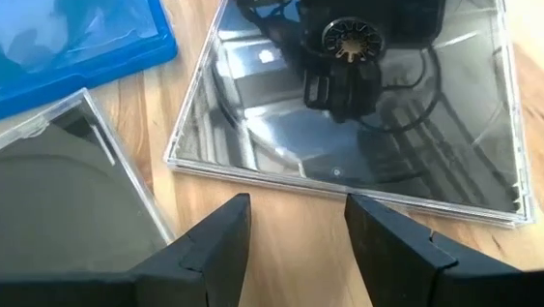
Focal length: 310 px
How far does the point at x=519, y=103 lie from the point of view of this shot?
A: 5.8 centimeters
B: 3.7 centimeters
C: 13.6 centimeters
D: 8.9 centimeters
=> C
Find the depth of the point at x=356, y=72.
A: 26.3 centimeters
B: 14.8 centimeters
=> B
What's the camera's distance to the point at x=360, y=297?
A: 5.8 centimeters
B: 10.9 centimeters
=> B
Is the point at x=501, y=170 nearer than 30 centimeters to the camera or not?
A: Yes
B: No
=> A
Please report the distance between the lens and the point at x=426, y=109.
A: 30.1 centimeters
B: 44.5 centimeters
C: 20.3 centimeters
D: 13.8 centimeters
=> D
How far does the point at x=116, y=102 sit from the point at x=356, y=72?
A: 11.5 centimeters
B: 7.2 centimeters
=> A
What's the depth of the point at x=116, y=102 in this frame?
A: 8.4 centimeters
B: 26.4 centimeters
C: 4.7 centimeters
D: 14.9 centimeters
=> D
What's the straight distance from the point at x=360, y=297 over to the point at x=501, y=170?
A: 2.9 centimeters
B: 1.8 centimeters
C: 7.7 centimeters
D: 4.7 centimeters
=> C
